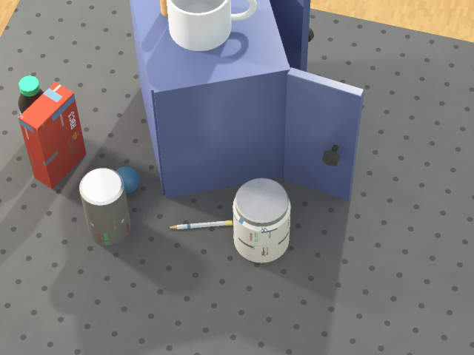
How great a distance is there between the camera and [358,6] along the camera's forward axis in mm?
3229

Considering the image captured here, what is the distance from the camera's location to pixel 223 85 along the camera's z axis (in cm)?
170.0

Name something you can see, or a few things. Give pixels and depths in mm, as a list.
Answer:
- box (52,134): 1833 mm
- pencil (202,225): 1870 mm

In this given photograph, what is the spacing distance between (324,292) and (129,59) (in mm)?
555

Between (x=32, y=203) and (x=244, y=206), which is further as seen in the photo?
(x=32, y=203)

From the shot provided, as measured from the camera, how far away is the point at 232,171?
1.883m

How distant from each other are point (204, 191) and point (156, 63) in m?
0.280

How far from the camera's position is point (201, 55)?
5.636 ft

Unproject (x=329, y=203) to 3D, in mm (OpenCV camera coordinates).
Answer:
(147, 41, 1898)

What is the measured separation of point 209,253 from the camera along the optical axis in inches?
72.83

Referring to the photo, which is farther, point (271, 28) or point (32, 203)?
point (32, 203)

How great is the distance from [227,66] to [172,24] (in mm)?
97

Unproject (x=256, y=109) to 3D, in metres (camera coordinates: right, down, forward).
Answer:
(0.029, -0.099, 1.764)

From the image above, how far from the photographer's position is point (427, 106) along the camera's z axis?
6.572ft

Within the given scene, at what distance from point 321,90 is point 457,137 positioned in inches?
14.38

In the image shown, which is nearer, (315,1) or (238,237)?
(238,237)

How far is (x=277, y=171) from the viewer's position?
1911mm

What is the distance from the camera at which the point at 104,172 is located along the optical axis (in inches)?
70.41
